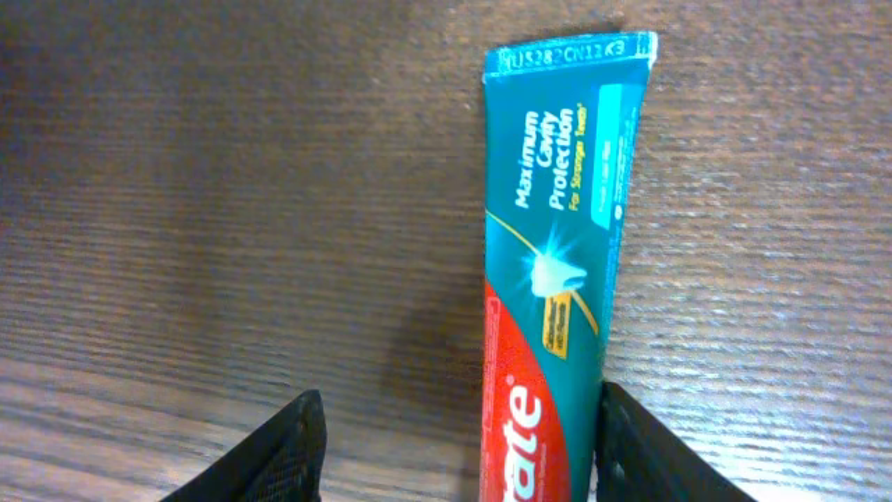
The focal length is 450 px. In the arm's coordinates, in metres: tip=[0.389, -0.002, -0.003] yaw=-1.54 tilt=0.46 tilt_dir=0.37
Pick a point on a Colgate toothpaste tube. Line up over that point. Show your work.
Colgate toothpaste tube: pixel (565, 84)
Going straight down, the gripper lands at: (448, 400)
Offset right in the picture ~ 0.024 m
Offset up in the picture ~ 0.067 m
Picture right, in the arm's axes = (cos(yaw), sin(yaw)) = (cos(-1.54), sin(-1.54)) = (0.031, -1.000)
Picture up, in the arm's axes = (-sin(yaw), cos(yaw)) = (1.000, 0.031)
Move = offset right * picture right + offset up * picture up = 0.024 * (0.031, -1.000) + 0.067 * (1.000, 0.031) = (0.068, -0.022) m
New position = tip + move = (0.389, -0.002) + (0.068, -0.022) = (0.457, -0.024) m
Distance to move = sqrt(0.068**2 + (-0.022)**2) = 0.071 m
Lined up already (within 0.02 m)? 0.071 >= 0.02, so no
